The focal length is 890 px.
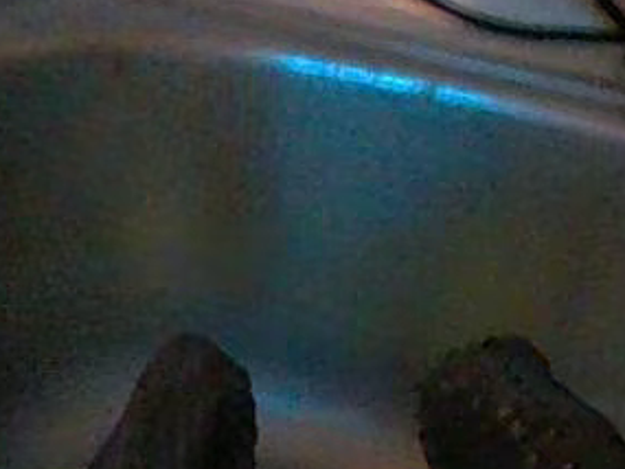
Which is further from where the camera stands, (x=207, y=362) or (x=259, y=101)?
(x=259, y=101)

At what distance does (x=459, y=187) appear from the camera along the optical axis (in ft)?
1.12

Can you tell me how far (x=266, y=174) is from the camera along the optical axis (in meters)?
0.35

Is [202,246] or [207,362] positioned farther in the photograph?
[202,246]

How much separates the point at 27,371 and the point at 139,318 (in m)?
0.05

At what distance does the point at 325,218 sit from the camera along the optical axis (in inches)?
13.92

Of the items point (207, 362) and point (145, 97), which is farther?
point (145, 97)

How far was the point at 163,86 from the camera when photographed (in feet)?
1.09

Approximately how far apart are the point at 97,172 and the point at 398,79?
4.64 inches

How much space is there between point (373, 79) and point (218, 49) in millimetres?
60

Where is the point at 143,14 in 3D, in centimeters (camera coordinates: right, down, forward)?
(-6.7, -8.5, 34.6)

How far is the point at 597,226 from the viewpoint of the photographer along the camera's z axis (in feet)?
1.09

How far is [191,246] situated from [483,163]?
11.8 cm

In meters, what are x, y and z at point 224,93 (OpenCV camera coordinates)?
(-0.035, -0.053, 0.338)

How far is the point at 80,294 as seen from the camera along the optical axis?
33.2cm

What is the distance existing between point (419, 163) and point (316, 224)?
4.8 centimetres

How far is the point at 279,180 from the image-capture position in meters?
0.35

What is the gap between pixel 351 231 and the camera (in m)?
0.35

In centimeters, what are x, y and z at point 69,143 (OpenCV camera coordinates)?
(-8.9, -3.2, 31.7)

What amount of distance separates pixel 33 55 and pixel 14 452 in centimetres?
14.6

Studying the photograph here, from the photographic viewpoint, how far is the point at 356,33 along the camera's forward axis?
0.35 meters
